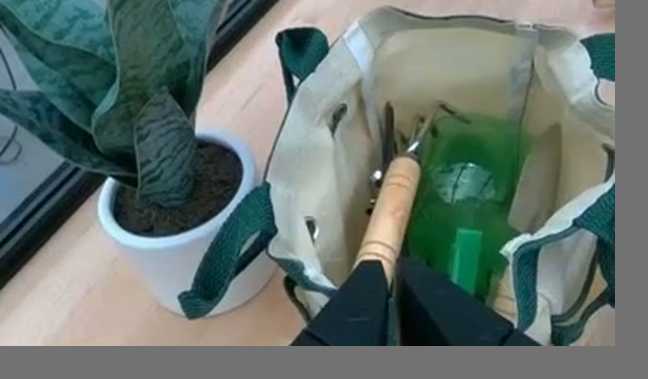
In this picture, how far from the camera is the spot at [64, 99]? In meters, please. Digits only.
0.26
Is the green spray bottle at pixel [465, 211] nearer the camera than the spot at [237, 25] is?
yes
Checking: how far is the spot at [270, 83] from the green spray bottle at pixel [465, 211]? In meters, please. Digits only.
0.27
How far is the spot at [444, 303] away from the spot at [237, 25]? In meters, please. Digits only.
0.52
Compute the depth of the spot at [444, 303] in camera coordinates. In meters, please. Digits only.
0.08
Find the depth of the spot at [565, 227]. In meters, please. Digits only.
0.18
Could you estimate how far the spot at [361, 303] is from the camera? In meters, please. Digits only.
0.08
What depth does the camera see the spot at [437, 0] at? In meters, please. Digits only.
0.55
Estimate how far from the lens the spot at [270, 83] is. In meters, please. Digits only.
0.50
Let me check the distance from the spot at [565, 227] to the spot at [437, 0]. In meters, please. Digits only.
0.42
